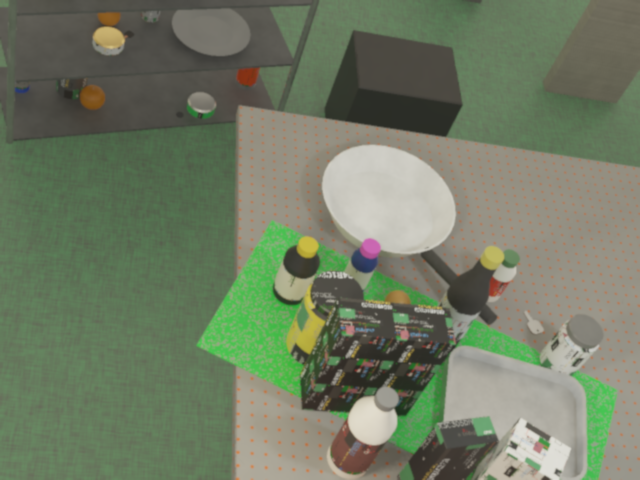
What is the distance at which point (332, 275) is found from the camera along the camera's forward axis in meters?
1.434

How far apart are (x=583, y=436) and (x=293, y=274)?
0.513 metres

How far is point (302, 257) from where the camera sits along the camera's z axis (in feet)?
4.903

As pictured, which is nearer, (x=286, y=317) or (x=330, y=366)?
(x=330, y=366)

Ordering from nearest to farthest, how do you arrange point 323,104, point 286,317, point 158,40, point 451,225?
1. point 286,317
2. point 451,225
3. point 158,40
4. point 323,104

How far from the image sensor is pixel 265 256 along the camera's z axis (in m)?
1.616

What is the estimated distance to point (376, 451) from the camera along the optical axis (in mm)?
1355

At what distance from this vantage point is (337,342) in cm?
131.5

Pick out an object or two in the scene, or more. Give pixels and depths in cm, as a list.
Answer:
- box [451,450]: 129.3 cm

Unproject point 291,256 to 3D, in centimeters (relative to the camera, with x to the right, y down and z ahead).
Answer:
(-4.3, 2.5, 150.4)

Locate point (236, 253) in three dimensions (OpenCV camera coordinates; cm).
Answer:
(-13.6, 2.2, 161.6)

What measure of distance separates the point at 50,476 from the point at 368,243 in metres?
1.098

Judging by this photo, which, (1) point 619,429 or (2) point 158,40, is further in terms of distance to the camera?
(2) point 158,40

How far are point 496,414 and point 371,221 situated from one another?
0.397 meters

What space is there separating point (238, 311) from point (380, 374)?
0.269 m

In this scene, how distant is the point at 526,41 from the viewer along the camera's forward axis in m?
3.678

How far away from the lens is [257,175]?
172.1 cm

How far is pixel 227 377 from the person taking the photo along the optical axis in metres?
2.495
